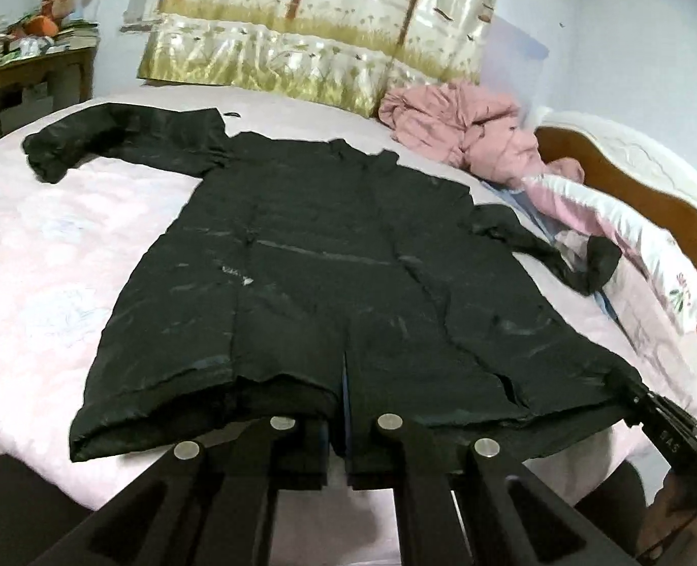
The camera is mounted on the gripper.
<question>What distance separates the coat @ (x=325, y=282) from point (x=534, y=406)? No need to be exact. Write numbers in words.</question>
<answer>Twenty-one centimetres</answer>
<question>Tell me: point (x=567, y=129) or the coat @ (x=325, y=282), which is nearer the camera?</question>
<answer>The coat @ (x=325, y=282)</answer>
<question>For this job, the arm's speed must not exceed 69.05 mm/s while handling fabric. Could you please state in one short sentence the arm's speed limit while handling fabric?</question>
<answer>The arm's speed limit while handling fabric is 69.05 mm/s.</answer>
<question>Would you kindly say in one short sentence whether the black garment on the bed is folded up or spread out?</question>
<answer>The black garment is spread out on the bed.</answer>
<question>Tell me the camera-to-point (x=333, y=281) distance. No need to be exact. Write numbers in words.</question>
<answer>Twenty-nine centimetres</answer>
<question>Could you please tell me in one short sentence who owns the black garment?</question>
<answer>I'm sorry, but I can't tell from the photo who owns it.</answer>
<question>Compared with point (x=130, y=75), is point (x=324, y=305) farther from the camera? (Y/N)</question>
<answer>N</answer>
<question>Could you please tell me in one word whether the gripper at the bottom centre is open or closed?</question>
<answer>Closed.</answer>
